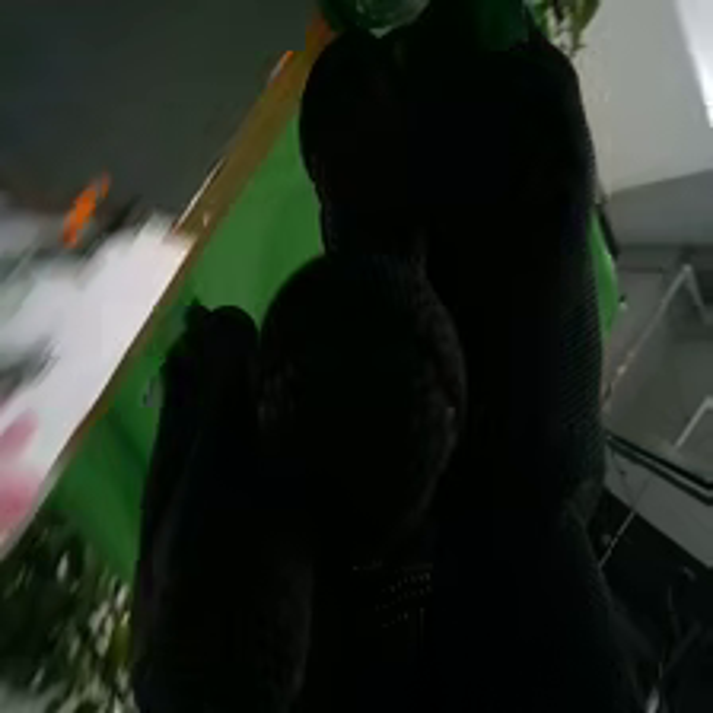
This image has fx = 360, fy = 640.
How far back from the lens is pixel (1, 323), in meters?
Roughly 0.174 m.
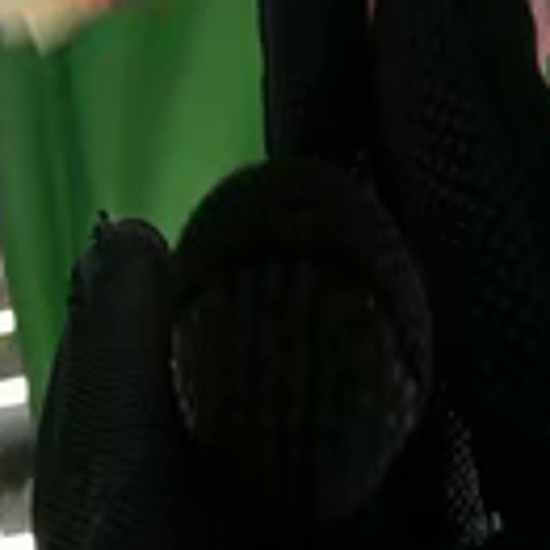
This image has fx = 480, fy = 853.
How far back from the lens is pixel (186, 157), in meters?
Roughly 1.280 m.
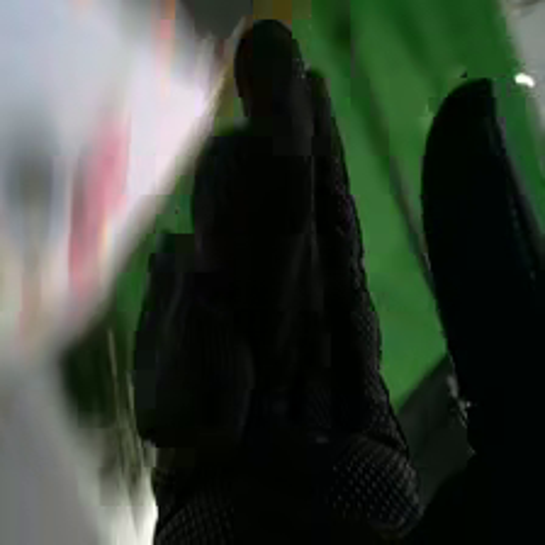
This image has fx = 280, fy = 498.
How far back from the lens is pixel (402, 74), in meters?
Roughly 1.284 m.
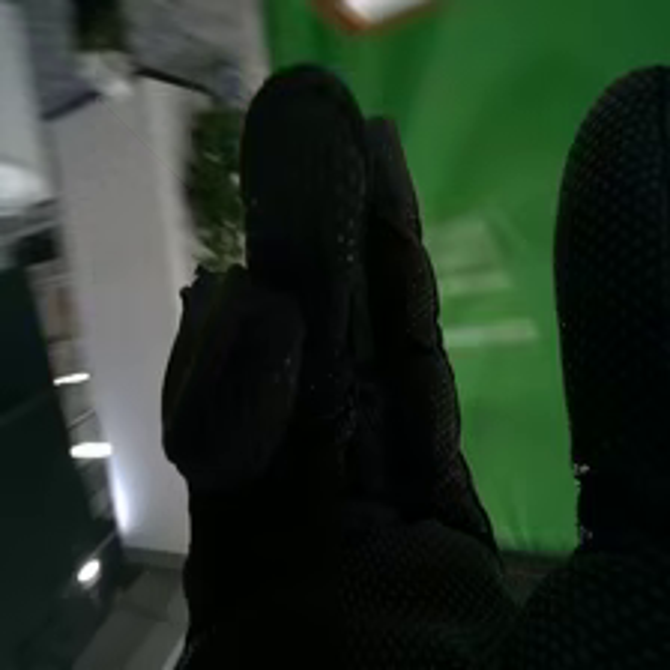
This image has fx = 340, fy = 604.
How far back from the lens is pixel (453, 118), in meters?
Roughly 1.253 m.
